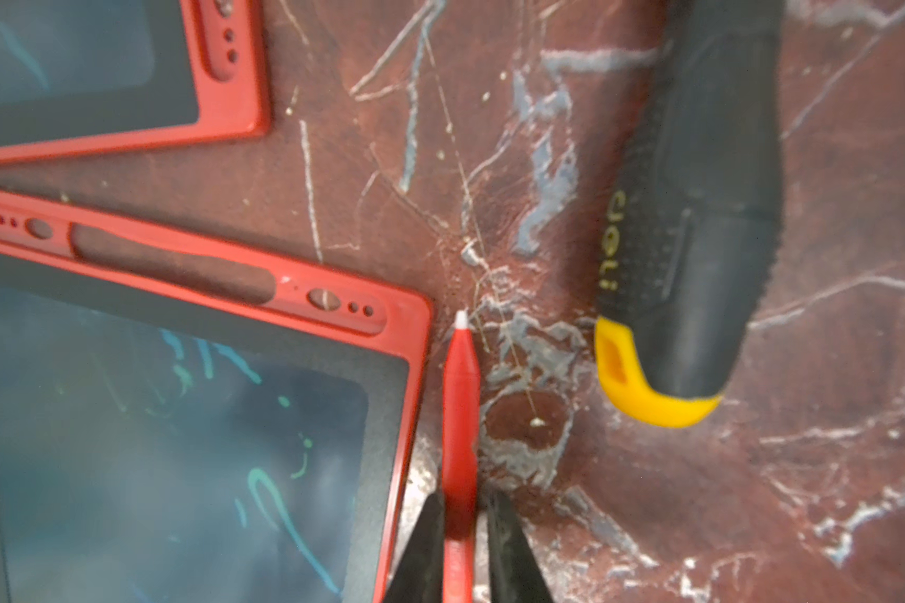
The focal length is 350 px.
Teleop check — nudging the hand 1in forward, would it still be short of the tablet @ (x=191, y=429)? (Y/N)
N

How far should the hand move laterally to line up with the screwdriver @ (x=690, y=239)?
It comes to 3.4cm right.

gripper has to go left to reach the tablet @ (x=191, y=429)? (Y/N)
Y

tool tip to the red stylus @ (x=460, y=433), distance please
The gap is 2.3cm.

